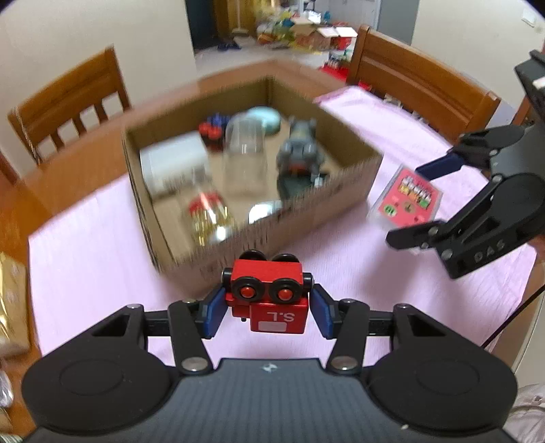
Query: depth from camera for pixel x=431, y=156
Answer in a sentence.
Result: The depth is 35.2 centimetres.
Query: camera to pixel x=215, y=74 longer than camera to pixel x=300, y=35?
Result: no
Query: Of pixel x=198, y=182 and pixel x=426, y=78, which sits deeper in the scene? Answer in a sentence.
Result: It's pixel x=426, y=78.
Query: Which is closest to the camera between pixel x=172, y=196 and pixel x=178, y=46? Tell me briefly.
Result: Pixel x=172, y=196, it seems.
